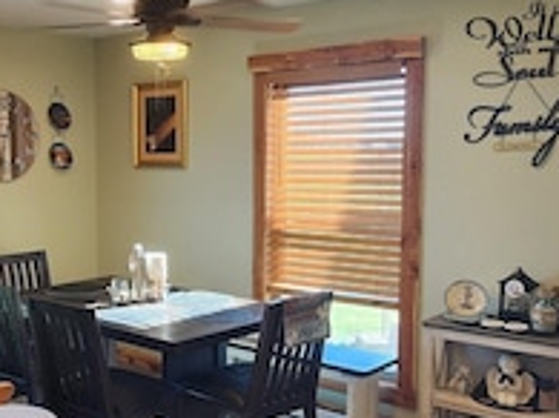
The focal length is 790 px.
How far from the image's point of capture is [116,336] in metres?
3.46

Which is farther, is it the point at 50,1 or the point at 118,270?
the point at 118,270

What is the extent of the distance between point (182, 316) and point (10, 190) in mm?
1819

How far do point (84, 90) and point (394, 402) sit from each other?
285cm

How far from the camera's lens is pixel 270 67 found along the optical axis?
4.62m

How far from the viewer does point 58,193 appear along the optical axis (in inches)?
205

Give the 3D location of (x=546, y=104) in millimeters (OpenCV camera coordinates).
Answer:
(1156, -466, 3908)

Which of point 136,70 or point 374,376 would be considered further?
point 136,70

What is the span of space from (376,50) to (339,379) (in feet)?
5.80

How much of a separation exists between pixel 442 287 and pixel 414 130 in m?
0.81

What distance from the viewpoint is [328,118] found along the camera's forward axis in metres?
4.53

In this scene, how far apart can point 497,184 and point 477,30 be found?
0.74 m

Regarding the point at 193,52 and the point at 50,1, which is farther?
the point at 193,52

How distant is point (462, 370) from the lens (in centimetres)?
408

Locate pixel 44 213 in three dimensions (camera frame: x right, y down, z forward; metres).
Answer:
(-1.58, 0.03, 5.12)

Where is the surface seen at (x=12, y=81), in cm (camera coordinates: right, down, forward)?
(-170, -81, 485)

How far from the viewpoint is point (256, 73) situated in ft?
15.4

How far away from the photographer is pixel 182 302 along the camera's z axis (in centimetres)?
407

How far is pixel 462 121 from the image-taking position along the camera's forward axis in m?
4.12

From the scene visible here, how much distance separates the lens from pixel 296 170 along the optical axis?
4679mm

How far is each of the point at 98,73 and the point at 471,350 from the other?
3.02m
